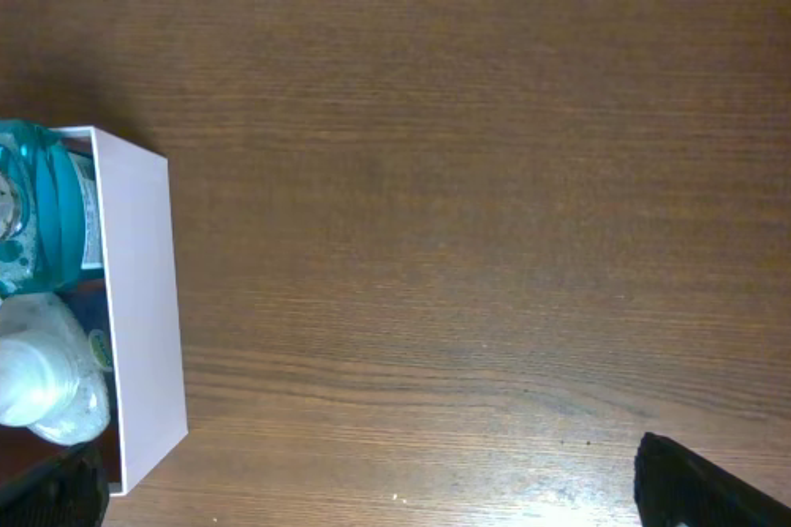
Q1. How far is the teal mouthwash bottle from the end of the gripper fingers?
A1. Approximately 18.4 centimeters

